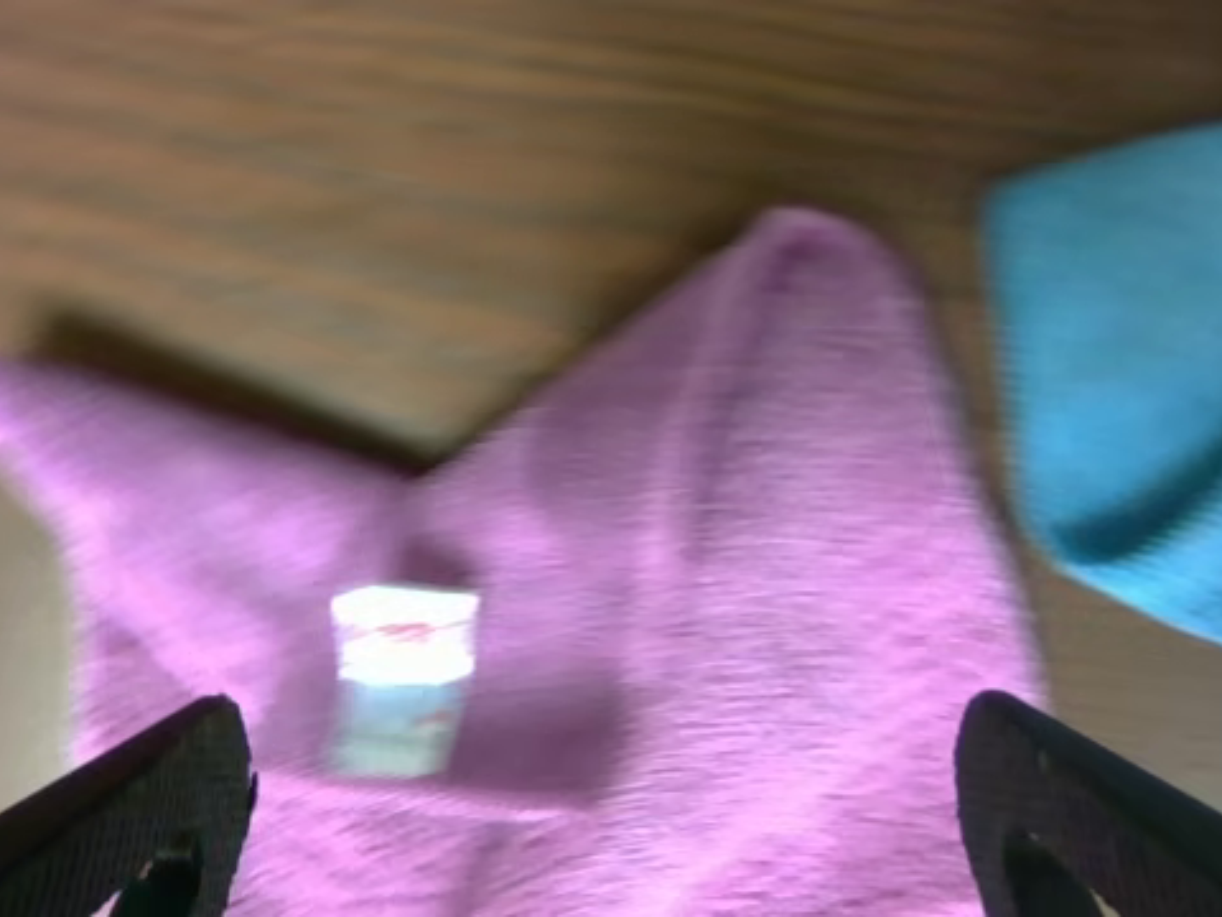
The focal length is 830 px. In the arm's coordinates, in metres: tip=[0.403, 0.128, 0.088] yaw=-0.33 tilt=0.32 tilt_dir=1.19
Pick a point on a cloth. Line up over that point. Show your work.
Cloth: pixel (709, 523)
Spot straight below the gripper: (585, 564)
Error right in the image: about 0.027 m
Error up in the image: about 0.009 m
Image right, in the arm's axes = (cos(yaw), sin(yaw)) = (cos(-0.33), sin(-0.33)) = (0.946, -0.324)
Image up, in the arm's axes = (-sin(yaw), cos(yaw)) = (0.324, 0.946)
Move = error right * image right + error up * image up = 0.027 * (0.946, -0.324) + 0.009 * (0.324, 0.946) = (0.028, 0.000) m
New position = tip + move = (0.403, 0.128) + (0.028, 0.000) = (0.431, 0.128) m
Distance to move = sqrt(0.028^2 + 0.000^2) = 0.028 m
Lined up already (within 0.02 m)? 0.028 >= 0.02, so no
